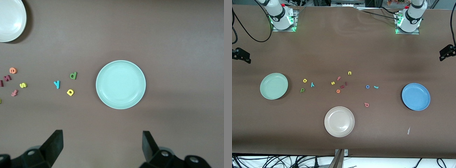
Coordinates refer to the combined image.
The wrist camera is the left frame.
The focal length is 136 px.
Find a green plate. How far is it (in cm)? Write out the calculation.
Location: (120, 84)
Edges: (95, 84), (146, 84)
Size in the image = 146 - 95 = 51 px
Actual size ≈ 20.1 cm
Depth = focal length × actual size / size in the image = 136 × 20.1 / 51 = 53.6 cm
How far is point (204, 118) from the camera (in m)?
0.578
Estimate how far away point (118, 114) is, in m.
0.588
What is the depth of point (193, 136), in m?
0.593
